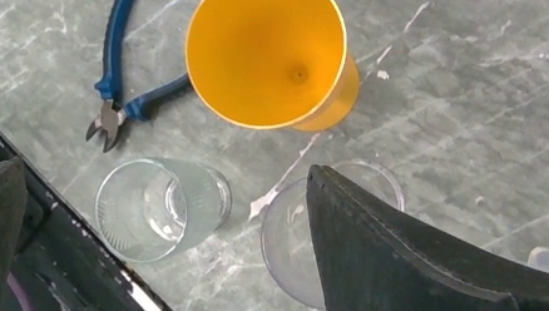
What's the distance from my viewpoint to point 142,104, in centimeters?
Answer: approx. 44.3 cm
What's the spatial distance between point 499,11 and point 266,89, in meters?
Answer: approx. 0.185 m
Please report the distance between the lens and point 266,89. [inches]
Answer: approx. 14.1 in
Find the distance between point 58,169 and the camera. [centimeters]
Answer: approx. 48.1 cm
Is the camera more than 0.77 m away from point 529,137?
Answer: no
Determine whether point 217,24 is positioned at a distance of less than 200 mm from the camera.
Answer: no
